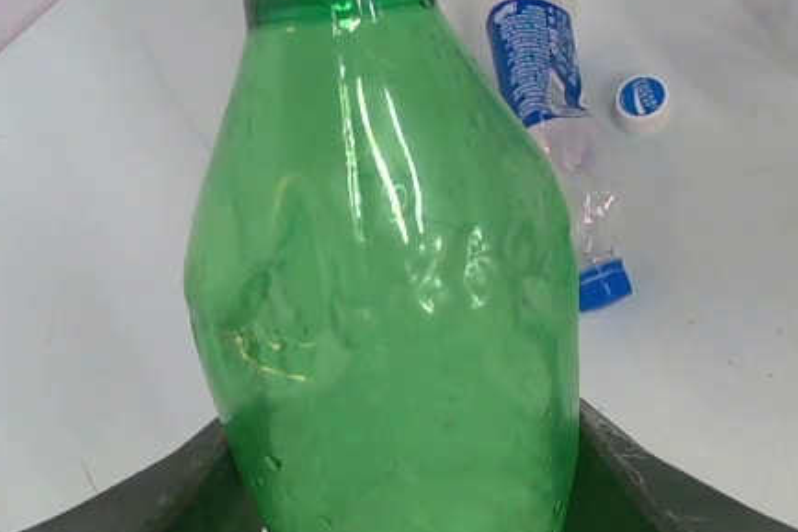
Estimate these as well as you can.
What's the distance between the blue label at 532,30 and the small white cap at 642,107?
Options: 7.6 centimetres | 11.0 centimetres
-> 7.6 centimetres
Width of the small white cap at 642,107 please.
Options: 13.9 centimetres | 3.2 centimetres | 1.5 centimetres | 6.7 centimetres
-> 3.2 centimetres
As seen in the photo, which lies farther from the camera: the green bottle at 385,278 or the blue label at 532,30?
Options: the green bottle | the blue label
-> the blue label
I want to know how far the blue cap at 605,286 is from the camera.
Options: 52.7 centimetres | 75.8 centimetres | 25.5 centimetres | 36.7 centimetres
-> 36.7 centimetres
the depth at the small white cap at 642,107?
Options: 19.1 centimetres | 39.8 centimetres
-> 39.8 centimetres
